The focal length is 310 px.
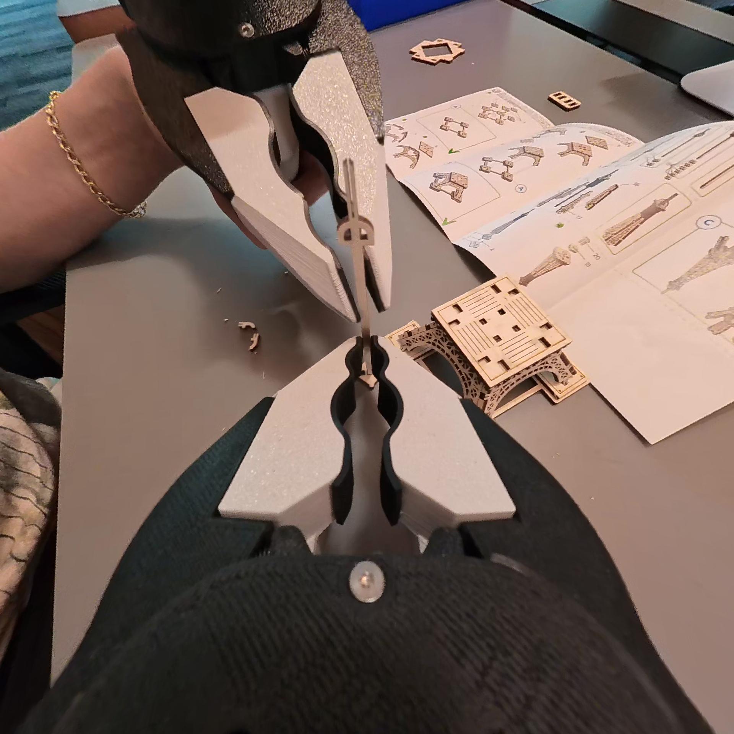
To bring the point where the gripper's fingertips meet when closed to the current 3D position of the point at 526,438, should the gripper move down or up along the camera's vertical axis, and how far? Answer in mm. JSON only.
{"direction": "down", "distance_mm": 51}

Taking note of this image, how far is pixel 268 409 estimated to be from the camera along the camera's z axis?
9.0 centimetres

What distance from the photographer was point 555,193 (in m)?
0.219

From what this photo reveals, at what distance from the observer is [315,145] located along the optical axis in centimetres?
12.9

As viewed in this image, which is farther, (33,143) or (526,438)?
(33,143)

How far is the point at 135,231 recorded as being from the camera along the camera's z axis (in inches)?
9.94

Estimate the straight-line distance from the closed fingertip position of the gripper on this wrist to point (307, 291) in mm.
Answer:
82

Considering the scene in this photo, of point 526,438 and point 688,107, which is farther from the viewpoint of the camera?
point 688,107

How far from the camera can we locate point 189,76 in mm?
115

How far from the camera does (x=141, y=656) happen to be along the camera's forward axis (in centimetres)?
4.2

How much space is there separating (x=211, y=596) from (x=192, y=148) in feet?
0.458

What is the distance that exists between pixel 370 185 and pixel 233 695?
14.1cm

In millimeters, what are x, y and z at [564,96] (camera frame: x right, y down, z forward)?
(194, -265, 302)

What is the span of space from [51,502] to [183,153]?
0.713ft

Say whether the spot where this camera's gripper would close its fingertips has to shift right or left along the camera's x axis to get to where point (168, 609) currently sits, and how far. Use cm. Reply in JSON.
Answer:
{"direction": "left", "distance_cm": 3.0}

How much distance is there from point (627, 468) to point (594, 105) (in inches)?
13.64

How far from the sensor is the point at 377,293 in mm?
126

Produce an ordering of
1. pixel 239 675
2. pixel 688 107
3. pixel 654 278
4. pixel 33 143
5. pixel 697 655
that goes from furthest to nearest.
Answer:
pixel 688 107
pixel 33 143
pixel 654 278
pixel 697 655
pixel 239 675

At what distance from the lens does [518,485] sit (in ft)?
0.226

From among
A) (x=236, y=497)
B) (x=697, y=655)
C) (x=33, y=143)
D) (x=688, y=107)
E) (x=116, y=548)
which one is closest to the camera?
(x=236, y=497)

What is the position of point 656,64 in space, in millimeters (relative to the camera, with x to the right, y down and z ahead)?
(306, -319, 324)

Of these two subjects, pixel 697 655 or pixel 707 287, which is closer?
pixel 697 655

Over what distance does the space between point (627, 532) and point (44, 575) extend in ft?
1.043

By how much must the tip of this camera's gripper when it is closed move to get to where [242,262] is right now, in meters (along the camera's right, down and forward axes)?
(-0.093, -0.063, 0.076)

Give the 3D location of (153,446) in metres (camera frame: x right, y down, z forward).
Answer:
(-0.117, 0.044, 0.169)

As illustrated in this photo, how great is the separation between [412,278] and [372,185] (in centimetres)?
9.6

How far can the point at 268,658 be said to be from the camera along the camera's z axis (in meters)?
0.042
